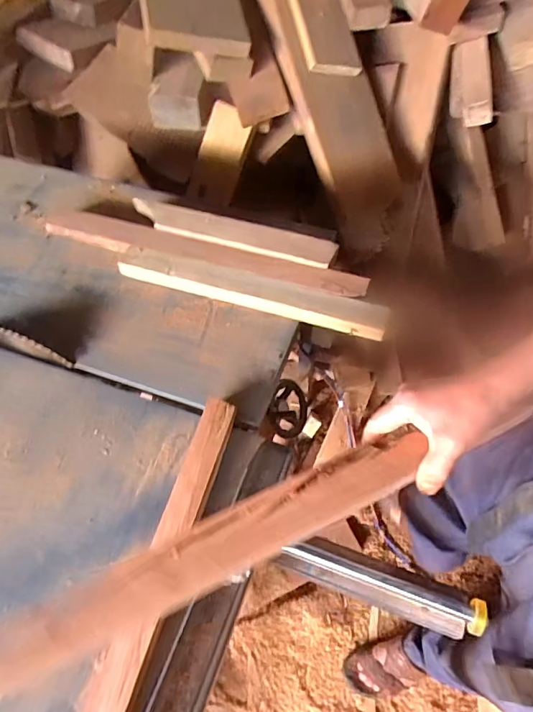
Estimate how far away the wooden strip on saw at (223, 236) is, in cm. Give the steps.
Endpoints: (137, 211), (335, 256)
Actual size ≈ 35.2 cm
Apparent size = √((335 - 137)² + (256 - 211)²) = 203 px
Focal length ≈ 460 px
Depth = focal length × actual size / apparent size = 460 × 35.2 / 203 = 79.8 cm
